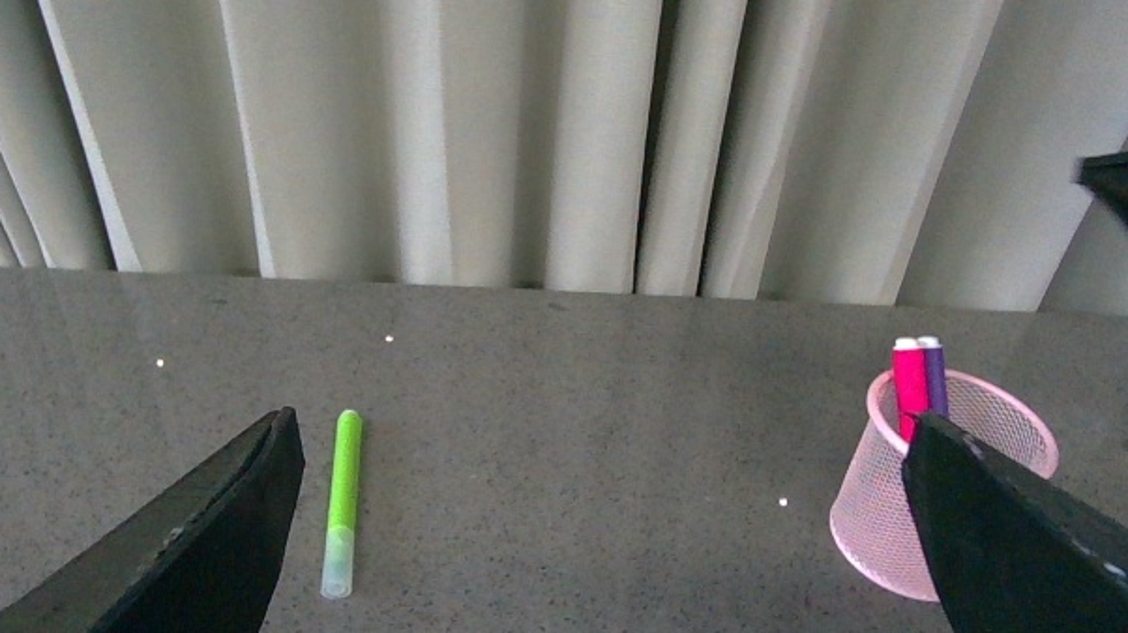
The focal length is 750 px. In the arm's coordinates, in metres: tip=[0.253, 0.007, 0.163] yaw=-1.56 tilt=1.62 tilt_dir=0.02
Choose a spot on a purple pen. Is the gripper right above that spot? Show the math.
Purple pen: at (934, 353)
Where the gripper would land: below the picture
Error right in the picture ~ 0.210 m
Error up in the picture ~ 0.252 m
Picture right, in the arm's axes = (cos(yaw), sin(yaw)) = (cos(-1.56), sin(-1.56)) = (0.011, -1.000)
Picture up, in the arm's axes = (-sin(yaw), cos(yaw)) = (1.000, 0.011)
Move = error right * picture right + error up * picture up = 0.210 * (0.011, -1.000) + 0.252 * (1.000, 0.011) = (0.254, -0.207) m
Target = tip + move = (0.253, 0.007) + (0.254, -0.207) = (0.507, -0.200) m
Length of the move = sqrt(0.254**2 + (-0.207)**2) = 0.328 m
Lined up (within 0.02 m)? 0.328 >= 0.02, so no
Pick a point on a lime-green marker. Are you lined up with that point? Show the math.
Lime-green marker: at (343, 497)
Where the gripper would land: below the picture
Error right in the picture ~ -0.109 m
Error up in the picture ~ 0.249 m
Picture right, in the arm's axes = (cos(yaw), sin(yaw)) = (cos(-1.56), sin(-1.56)) = (0.011, -1.000)
Picture up, in the arm's axes = (-sin(yaw), cos(yaw)) = (1.000, 0.011)
Move = error right * picture right + error up * picture up = -0.109 * (0.011, -1.000) + 0.249 * (1.000, 0.011) = (0.248, 0.112) m
Target = tip + move = (0.253, 0.007) + (0.248, 0.112) = (0.501, 0.119) m
Length of the move = sqrt(0.248**2 + 0.112**2) = 0.272 m
Lined up (within 0.02 m)? 0.272 >= 0.02, so no
